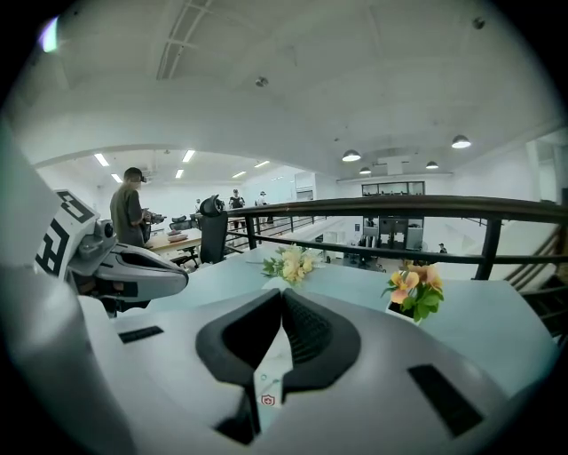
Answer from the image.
Out of the spot at pixel (x=403, y=162) and the spot at pixel (x=281, y=132), which one is the farther away?
Answer: the spot at pixel (x=403, y=162)
distance from camera to the spot at pixel (x=373, y=203)?
Answer: 1.5 feet
how much behind the spot at pixel (x=186, y=245) is the spot at pixel (x=344, y=118)
Answer: 5.5 feet
